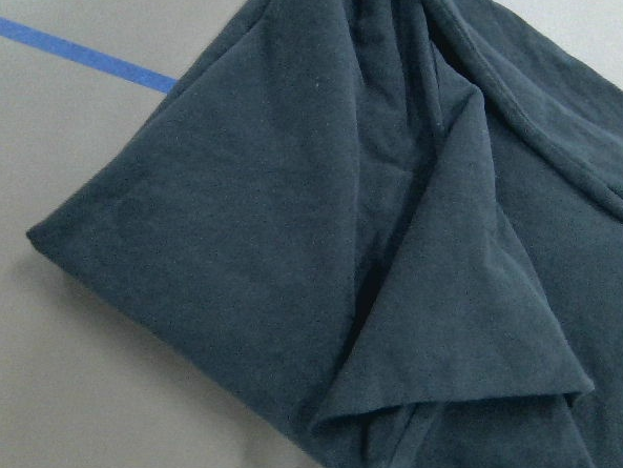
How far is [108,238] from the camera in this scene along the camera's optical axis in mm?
216

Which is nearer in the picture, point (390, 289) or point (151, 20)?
point (390, 289)

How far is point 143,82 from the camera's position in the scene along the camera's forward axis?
258 millimetres

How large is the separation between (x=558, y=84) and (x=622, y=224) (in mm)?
93

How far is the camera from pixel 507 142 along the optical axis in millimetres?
274

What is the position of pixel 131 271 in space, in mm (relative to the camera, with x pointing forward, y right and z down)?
(214, -79, 17)

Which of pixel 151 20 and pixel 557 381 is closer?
pixel 557 381

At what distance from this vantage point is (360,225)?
240 mm

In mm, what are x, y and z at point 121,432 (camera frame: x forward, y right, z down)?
(212, -83, 86)

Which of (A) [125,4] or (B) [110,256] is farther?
(A) [125,4]

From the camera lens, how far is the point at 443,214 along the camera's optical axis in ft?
0.755

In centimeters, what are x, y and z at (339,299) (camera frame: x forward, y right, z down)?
(22.1, 1.3, 3.0)

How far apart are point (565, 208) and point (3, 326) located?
29.1 cm

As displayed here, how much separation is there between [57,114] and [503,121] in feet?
0.779

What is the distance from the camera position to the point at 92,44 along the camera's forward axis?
0.258m

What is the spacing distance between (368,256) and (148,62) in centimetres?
15.5

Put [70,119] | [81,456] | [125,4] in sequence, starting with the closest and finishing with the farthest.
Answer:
[81,456] → [70,119] → [125,4]

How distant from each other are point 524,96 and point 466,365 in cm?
16.5

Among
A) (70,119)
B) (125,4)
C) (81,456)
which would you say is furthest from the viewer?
(125,4)

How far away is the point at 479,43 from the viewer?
0.289 m

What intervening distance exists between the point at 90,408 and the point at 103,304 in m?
0.045

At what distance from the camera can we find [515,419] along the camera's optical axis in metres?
0.227

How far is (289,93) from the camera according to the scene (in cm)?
24.4
